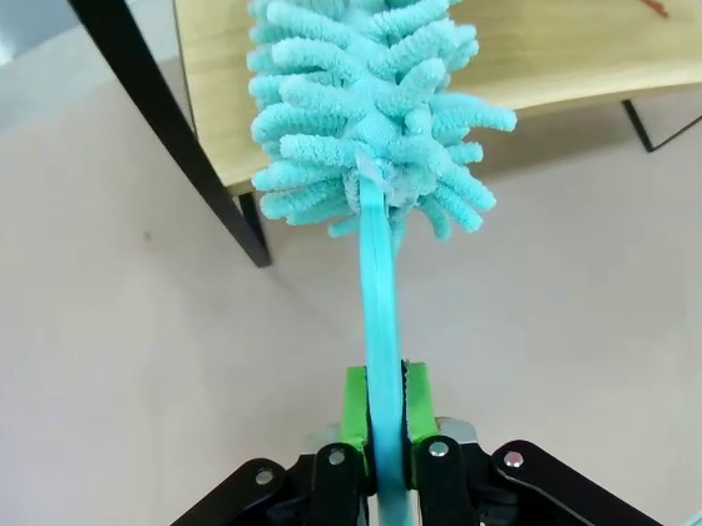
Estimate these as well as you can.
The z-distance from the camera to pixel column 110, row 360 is 0.329 m.
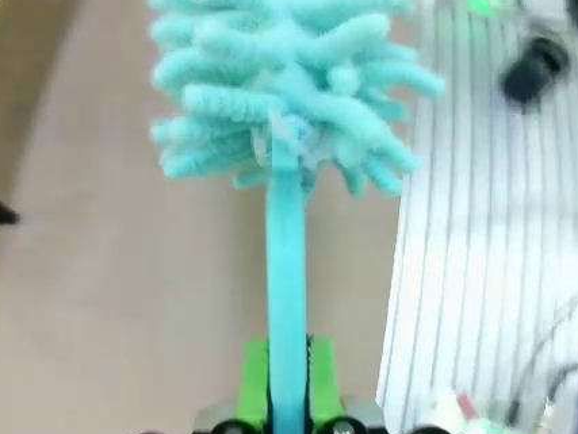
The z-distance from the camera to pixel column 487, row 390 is 0.575 m.
